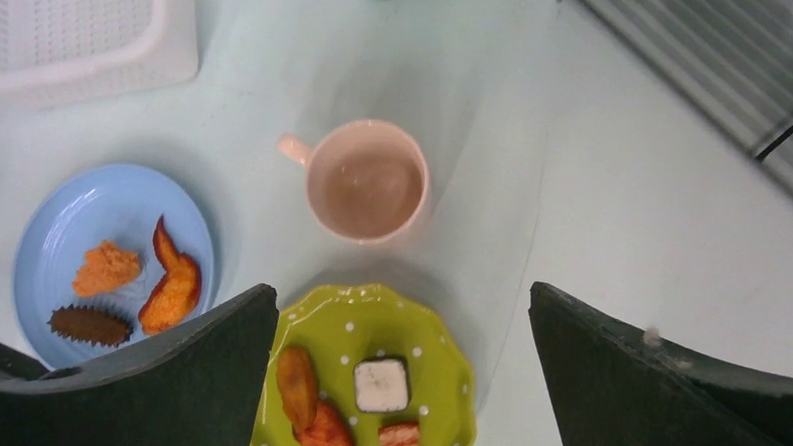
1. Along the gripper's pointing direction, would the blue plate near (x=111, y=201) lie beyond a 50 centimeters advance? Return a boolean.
False
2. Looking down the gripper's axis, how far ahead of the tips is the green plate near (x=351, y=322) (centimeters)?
10.0
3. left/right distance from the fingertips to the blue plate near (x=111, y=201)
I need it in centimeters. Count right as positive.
-28.0
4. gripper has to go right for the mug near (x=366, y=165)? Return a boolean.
False
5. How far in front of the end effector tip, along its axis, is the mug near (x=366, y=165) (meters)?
0.196
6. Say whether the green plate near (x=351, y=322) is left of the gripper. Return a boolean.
True
